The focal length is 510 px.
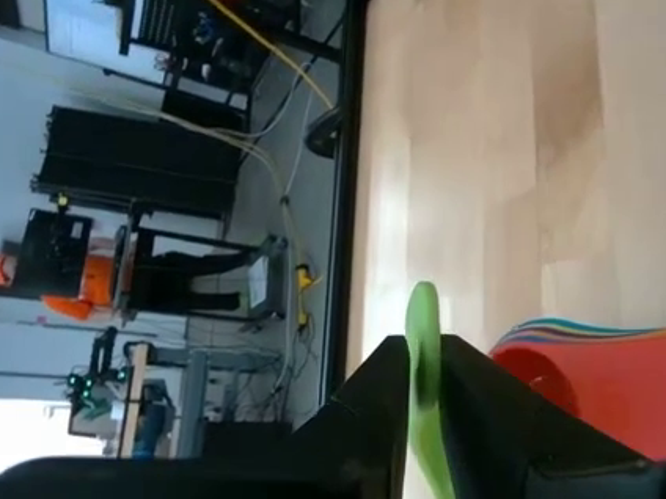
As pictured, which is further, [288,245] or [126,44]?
[288,245]

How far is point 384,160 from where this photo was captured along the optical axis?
0.49m

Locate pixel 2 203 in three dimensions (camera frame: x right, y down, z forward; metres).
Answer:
(-2.365, -0.330, 3.826)

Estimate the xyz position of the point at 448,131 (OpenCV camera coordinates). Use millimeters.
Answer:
(91, -93, 397)

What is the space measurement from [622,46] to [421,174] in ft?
0.61

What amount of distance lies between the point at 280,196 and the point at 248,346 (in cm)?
109.2

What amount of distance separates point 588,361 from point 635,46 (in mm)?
181

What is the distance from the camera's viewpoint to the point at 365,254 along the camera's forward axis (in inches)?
19.26

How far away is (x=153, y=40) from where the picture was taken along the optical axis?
7.962ft

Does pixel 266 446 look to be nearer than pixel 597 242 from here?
No

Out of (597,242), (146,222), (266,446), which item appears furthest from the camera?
(146,222)

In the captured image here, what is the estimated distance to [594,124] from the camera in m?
0.27

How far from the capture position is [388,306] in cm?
43.0

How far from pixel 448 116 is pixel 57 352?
399.6 centimetres

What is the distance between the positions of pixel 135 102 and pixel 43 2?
2.936 feet

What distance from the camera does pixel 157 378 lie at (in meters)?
3.14

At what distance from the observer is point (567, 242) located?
0.27 meters

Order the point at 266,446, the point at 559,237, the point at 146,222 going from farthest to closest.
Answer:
the point at 146,222 → the point at 266,446 → the point at 559,237

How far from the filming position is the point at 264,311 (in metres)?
3.44

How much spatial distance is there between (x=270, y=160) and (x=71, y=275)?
168.1 cm

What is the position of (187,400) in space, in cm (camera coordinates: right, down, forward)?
(-80.7, 85.1, 288.4)

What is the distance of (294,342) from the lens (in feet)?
9.98
